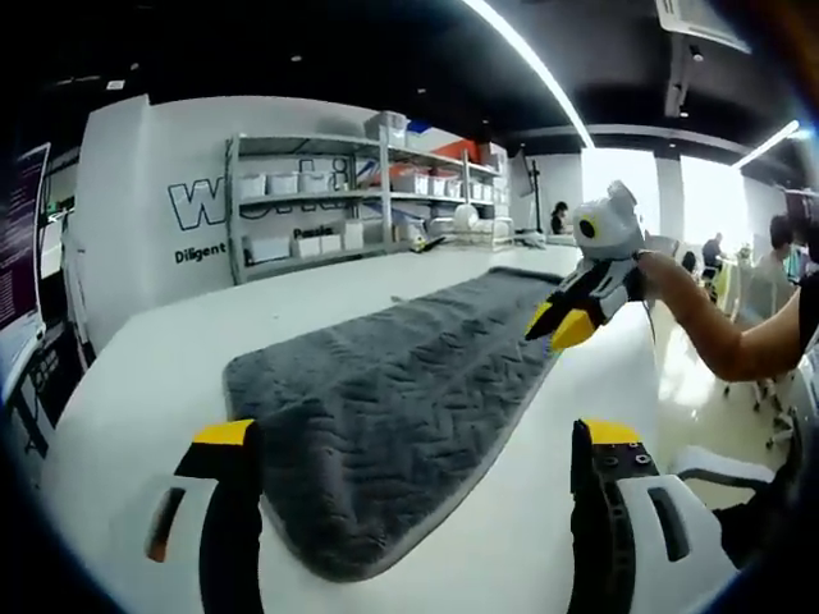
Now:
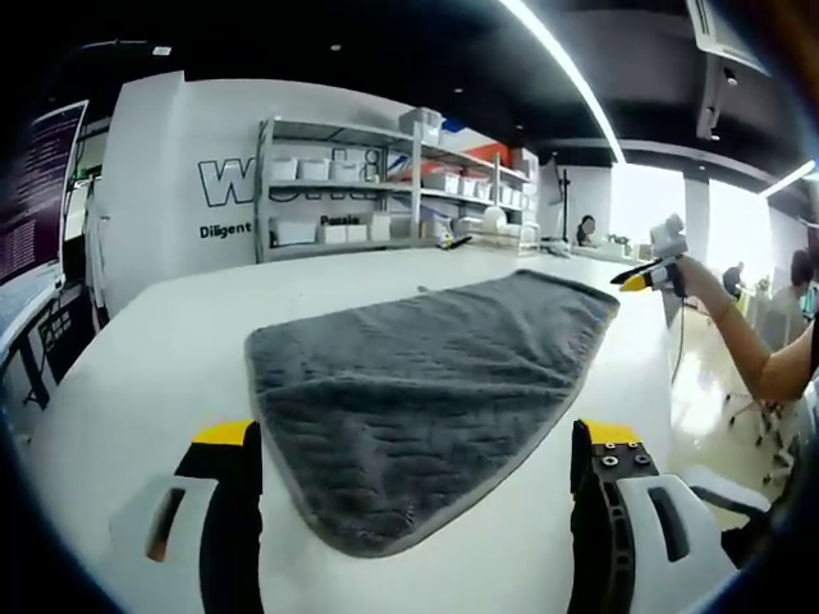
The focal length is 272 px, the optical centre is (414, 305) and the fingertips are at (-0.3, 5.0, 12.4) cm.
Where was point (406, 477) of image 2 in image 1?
[372, 502]
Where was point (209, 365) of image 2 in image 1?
[190, 399]
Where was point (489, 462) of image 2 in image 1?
[452, 477]
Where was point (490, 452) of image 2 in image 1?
[452, 466]
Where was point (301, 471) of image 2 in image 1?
[278, 503]
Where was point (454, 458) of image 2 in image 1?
[417, 478]
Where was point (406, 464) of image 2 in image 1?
[372, 489]
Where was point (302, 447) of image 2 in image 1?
[278, 479]
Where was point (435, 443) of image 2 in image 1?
[400, 463]
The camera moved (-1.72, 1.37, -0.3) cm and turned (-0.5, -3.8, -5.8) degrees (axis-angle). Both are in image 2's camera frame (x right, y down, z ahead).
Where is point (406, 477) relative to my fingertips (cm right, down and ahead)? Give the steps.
Same point in image 1: (372, 502)
Lens distortion: too large to triangulate
Depth ~ 13.4 cm
Right of the camera ~ -0.5 cm
Down from the camera ~ 9.9 cm
Offset = (right, down, depth) - fingertips = (-0.5, 9.9, 13.4) - (-0.3, 5.0, 12.4) = (-0.2, 4.9, 1.0) cm
Would the fingertips close on that exact spot? no
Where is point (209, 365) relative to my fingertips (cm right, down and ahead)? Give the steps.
Same point in image 1: (190, 399)
Lens distortion: too large to triangulate
Depth ~ 23.6 cm
Right of the camera ~ -23.2 cm
Down from the camera ~ 6.7 cm
Offset = (right, down, depth) - fingertips = (-23.2, 6.7, 23.6) - (-0.3, 5.0, 12.4) = (-22.9, 1.7, 11.2) cm
Would the fingertips close on that exact spot? no
